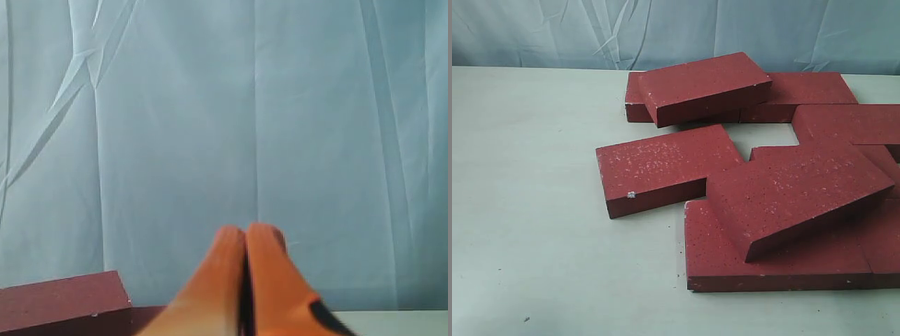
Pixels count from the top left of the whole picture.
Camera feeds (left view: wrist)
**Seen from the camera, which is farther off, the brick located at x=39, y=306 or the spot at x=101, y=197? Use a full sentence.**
Between the spot at x=101, y=197 and the brick located at x=39, y=306, the one that lies farther from the camera is the spot at x=101, y=197.

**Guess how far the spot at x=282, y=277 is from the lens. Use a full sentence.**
The distance from the camera to the spot at x=282, y=277 is 9.0 centimetres.

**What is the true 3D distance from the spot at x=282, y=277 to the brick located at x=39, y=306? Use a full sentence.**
As the crow flies, the spot at x=282, y=277 to the brick located at x=39, y=306 is 50.8 centimetres.

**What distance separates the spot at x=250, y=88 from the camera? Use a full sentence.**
In camera coordinates, the spot at x=250, y=88 has a depth of 69.7 centimetres.

